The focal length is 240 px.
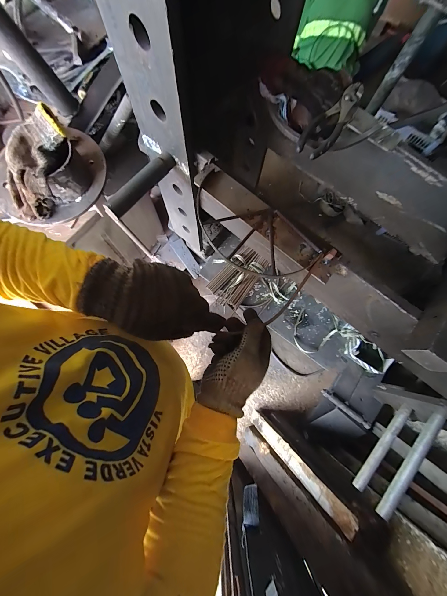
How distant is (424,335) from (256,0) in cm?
69.9

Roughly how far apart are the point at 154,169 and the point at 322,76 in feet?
1.17

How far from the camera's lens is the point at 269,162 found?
1.46 m

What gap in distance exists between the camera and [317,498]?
740mm

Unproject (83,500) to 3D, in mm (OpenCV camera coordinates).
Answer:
(-94, 137, 162)

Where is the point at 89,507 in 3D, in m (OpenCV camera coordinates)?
(-0.090, 0.141, 0.162)

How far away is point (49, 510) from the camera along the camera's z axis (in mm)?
145

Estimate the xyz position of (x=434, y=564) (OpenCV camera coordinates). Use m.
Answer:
(0.469, 0.594, 0.533)

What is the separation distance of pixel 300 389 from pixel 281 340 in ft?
0.87

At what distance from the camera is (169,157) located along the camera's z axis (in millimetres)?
450

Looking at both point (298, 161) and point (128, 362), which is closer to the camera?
point (128, 362)

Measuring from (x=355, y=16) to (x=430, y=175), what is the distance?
1.39 meters

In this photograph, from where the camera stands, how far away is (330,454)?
1041 millimetres

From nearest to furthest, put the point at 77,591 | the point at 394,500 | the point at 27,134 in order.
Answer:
the point at 77,591
the point at 27,134
the point at 394,500

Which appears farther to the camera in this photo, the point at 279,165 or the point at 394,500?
the point at 279,165

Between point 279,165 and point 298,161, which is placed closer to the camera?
point 298,161

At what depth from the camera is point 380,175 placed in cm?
51.0

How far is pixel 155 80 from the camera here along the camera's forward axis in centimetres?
32.8

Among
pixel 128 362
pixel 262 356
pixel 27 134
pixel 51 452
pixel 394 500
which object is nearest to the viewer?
pixel 51 452

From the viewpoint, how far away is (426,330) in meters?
0.34

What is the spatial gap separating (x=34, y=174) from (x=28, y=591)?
54.4 cm

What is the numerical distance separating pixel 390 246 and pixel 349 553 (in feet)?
4.62

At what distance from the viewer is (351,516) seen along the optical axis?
644 mm
